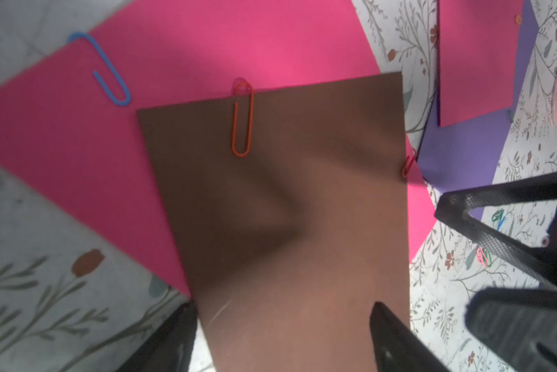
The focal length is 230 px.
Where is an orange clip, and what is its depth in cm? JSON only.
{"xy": [411, 158], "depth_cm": 16.5}
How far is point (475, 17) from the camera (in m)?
0.185
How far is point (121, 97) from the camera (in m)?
0.077
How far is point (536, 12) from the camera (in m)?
0.252
